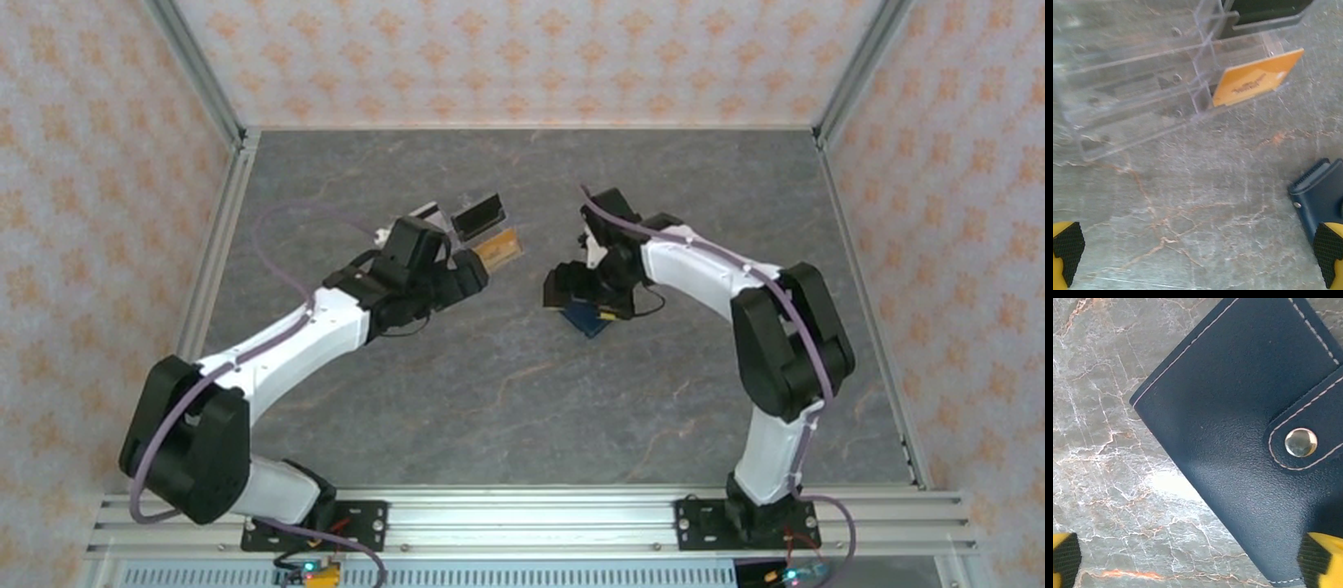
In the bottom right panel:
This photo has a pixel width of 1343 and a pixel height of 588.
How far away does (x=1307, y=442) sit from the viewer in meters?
0.087

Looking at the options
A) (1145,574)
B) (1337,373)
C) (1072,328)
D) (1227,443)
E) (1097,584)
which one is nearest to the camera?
(1337,373)

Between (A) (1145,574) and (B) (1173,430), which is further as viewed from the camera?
(A) (1145,574)

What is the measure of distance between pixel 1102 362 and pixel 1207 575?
131 millimetres

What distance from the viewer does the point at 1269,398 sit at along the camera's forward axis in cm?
9.0

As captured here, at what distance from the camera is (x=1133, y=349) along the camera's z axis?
0.125 metres

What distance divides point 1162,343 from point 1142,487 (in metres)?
0.078

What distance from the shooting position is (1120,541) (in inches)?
6.72

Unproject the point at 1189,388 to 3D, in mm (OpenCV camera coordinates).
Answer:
(-3, -20, 98)

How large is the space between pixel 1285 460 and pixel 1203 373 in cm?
4.2

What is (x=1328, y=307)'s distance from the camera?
0.093m

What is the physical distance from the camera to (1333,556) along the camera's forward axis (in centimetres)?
7.3

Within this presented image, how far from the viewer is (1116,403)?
0.138m

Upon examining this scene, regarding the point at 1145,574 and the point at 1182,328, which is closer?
the point at 1182,328

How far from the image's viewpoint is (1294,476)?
0.095 metres

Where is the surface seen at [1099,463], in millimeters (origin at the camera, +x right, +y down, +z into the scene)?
(-59, 12, 156)

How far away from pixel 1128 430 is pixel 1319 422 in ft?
0.309

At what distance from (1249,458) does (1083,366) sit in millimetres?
101

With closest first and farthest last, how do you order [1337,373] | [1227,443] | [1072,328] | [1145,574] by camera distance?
1. [1337,373]
2. [1227,443]
3. [1072,328]
4. [1145,574]

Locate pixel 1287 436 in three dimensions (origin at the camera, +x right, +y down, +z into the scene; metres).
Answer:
(0.029, -0.002, 0.088)

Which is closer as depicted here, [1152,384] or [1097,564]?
[1152,384]

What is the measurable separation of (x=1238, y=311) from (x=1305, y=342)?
0.023 meters

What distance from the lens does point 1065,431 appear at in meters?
0.159
